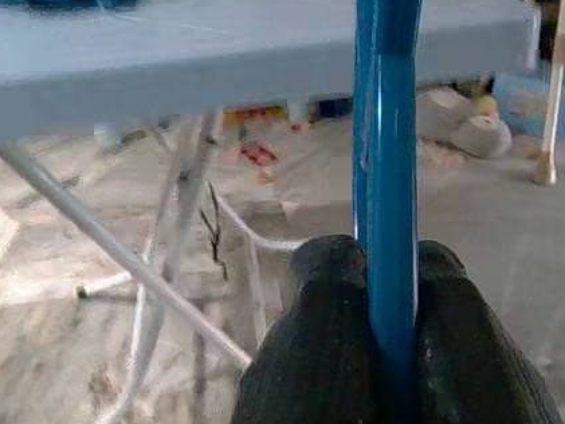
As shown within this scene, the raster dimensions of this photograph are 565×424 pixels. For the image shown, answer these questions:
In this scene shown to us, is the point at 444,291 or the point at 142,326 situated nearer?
the point at 444,291

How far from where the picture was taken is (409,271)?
2.64 inches

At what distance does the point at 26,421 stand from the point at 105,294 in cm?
33.5

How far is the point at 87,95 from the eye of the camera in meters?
0.37

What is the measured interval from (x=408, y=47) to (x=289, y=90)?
316 millimetres

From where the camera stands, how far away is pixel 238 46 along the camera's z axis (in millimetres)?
371

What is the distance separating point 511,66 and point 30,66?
33.0 cm

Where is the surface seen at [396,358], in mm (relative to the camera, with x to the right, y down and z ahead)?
(14, 18, 64)

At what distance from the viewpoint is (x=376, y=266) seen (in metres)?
0.07

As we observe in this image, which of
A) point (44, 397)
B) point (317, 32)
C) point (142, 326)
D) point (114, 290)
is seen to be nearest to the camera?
point (317, 32)

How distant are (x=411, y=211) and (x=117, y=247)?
0.67 metres

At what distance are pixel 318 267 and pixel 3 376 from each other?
1.23 m

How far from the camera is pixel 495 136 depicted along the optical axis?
1562mm

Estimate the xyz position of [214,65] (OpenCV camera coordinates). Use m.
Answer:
(-0.044, -0.096, 0.371)

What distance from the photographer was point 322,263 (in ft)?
0.25

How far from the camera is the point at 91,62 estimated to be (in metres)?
0.37

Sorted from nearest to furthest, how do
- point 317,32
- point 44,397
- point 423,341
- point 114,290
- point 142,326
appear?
point 423,341 → point 317,32 → point 142,326 → point 44,397 → point 114,290

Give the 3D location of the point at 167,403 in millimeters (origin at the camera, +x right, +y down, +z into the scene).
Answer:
(-212, 355, 1016)

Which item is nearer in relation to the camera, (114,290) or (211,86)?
(211,86)

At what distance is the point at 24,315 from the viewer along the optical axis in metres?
1.26

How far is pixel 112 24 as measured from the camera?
0.43m

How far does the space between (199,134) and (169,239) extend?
0.476 feet
